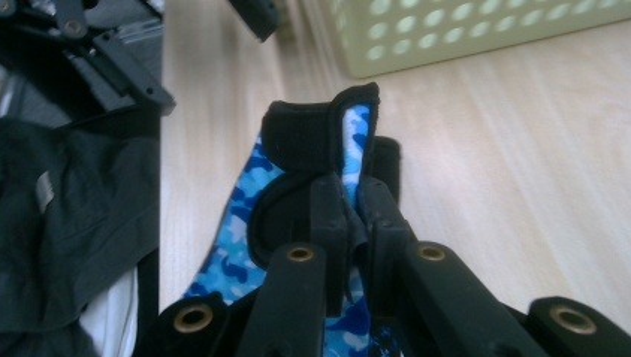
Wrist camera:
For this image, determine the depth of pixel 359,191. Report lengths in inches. 3.6
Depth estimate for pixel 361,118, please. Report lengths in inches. 3.8
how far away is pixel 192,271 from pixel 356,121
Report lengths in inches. 4.8
